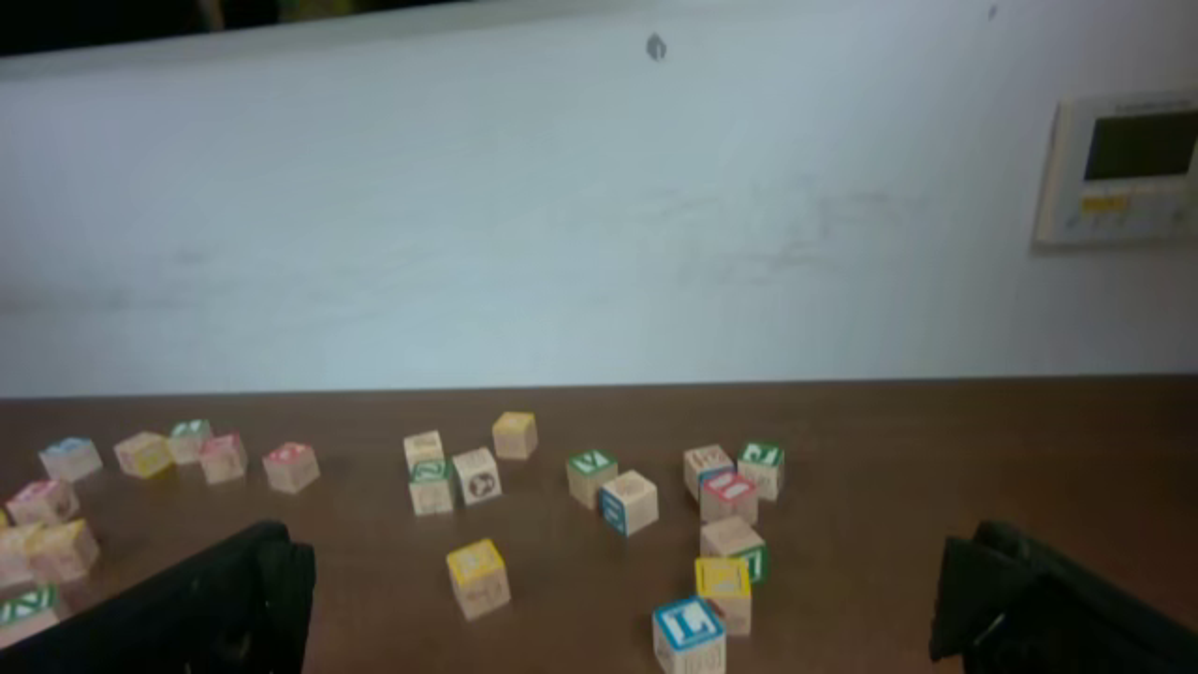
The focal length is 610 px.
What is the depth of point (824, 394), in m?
0.606
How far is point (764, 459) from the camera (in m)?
0.462
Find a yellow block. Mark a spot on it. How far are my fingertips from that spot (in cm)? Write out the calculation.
Where the fingertips would meet: at (592, 558), depth ≈ 9.5 cm
Yellow block: at (476, 560), depth ≈ 38.8 cm
Ahead = object depth - fingertip depth = 38.8 - 9.5 = 29.3 cm
Right of the fingertips ≈ -7.5 cm
Down from the fingertips ≈ 10.9 cm
Straight-line distance = sqrt(ahead^2 + right^2 + down^2) = sqrt(29.3^2 + (-7.5)^2 + 10.9^2) = 32.1 cm
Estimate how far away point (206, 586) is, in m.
0.070
